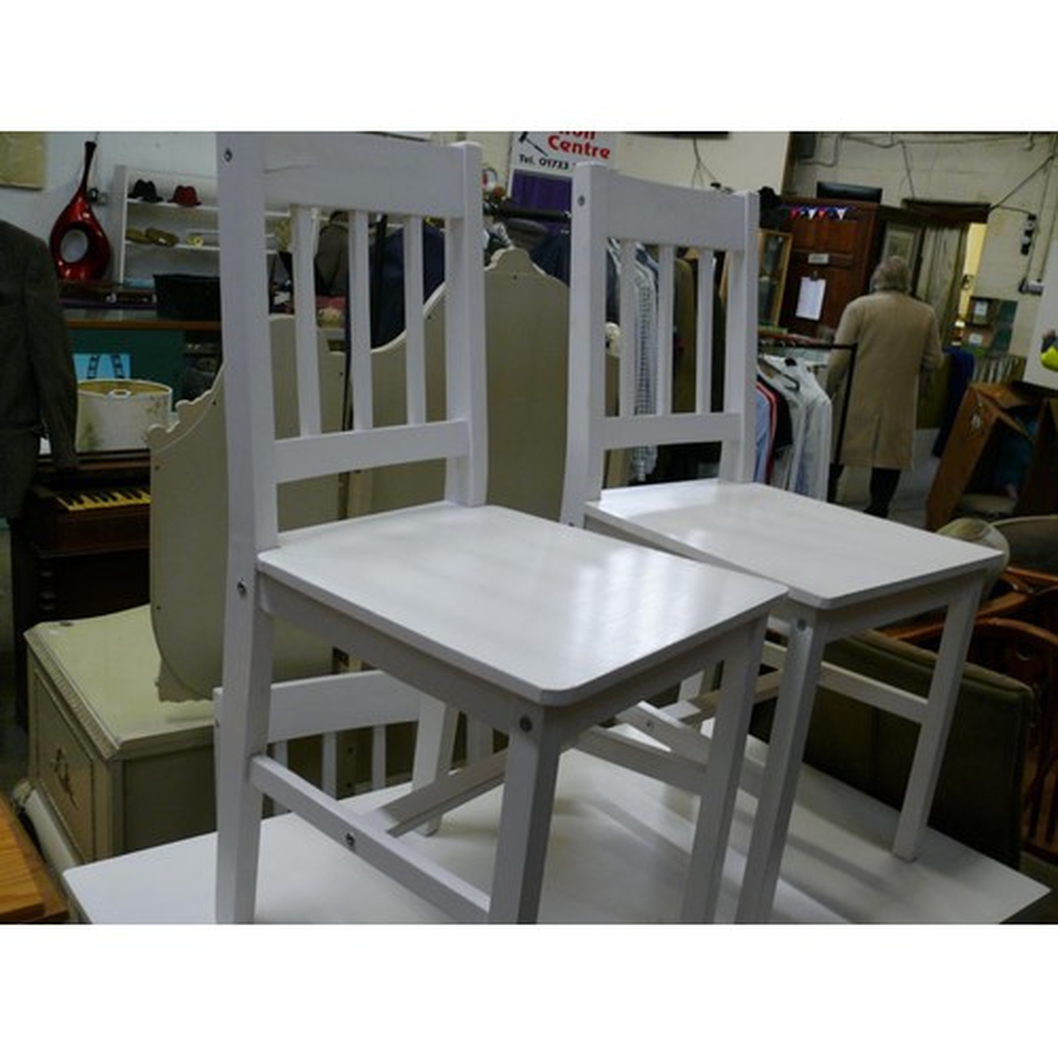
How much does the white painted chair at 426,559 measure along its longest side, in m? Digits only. 0.90
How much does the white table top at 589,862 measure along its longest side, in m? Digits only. 1.24
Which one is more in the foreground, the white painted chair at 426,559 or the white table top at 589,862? white painted chair
